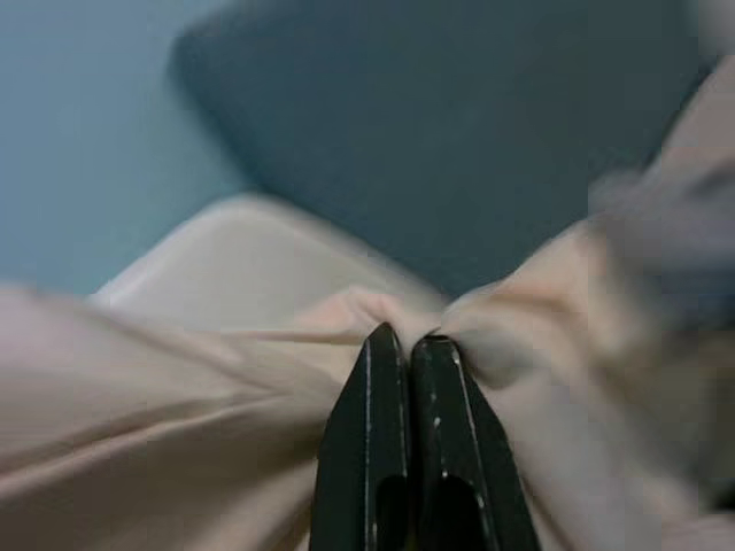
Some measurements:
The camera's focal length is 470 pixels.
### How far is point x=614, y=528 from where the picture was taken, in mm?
80 millimetres.

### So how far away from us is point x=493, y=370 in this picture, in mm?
94 millimetres.

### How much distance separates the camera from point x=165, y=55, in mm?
458 millimetres.

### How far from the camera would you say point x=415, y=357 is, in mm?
89 millimetres.

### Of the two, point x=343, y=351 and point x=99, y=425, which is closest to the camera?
Point x=99, y=425.

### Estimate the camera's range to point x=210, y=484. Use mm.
78 millimetres.

